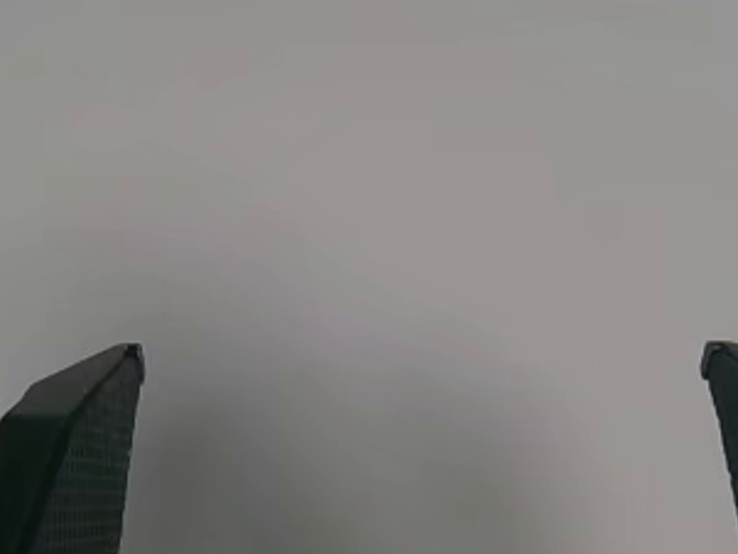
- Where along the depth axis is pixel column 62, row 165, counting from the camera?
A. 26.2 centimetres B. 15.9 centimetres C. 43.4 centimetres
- A
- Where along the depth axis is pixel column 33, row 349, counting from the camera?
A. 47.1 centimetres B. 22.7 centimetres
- B
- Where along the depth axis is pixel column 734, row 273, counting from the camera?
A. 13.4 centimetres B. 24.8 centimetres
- B
